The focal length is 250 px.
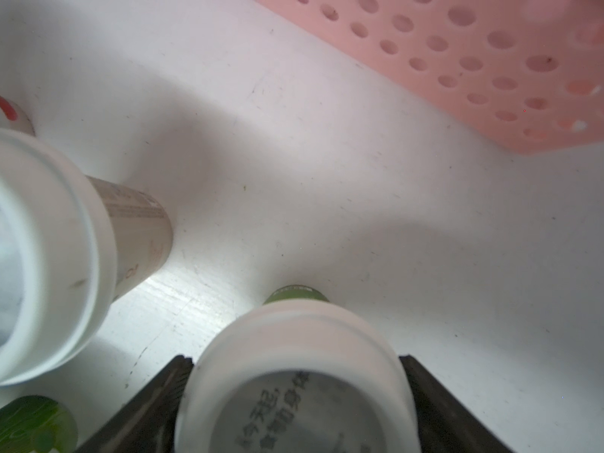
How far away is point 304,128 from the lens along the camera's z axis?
0.134m

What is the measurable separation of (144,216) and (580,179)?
0.220 meters

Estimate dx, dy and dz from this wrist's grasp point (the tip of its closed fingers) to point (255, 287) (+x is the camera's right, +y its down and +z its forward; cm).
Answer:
(-2.2, -1.9, 4.6)

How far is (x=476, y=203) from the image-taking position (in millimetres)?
141

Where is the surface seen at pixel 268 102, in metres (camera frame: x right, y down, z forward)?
(-0.018, -0.061, 0.132)

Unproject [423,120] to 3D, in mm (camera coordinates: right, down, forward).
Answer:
(63, -52, 136)

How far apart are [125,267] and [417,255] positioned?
0.457ft

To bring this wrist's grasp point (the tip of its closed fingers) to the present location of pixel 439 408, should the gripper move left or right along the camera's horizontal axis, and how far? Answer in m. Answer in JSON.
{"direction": "right", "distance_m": 0.038}

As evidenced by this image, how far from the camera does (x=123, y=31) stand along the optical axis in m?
0.127

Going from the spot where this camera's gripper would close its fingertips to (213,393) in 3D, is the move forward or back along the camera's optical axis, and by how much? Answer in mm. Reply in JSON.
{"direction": "back", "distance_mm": 32}

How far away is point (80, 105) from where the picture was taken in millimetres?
129

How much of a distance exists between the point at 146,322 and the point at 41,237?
0.323 ft

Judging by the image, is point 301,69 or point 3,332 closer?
point 3,332

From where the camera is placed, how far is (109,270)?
7.3 cm

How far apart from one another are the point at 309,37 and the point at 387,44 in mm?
45

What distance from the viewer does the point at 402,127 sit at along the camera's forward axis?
0.446 feet

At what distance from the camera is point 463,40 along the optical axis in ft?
0.282

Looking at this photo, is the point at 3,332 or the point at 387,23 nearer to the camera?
the point at 3,332

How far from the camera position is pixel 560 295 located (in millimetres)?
147

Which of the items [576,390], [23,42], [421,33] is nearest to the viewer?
[421,33]

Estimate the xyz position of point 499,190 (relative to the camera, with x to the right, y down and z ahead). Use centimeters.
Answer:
(10.4, -1.8, 14.1)

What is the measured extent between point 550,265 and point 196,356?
7.94 inches

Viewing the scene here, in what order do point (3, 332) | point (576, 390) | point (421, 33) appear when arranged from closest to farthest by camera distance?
point (3, 332) → point (421, 33) → point (576, 390)

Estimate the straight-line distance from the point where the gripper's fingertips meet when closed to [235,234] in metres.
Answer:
0.070

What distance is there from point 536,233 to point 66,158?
21.0cm

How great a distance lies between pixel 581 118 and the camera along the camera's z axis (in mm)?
90

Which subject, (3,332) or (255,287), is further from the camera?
(255,287)
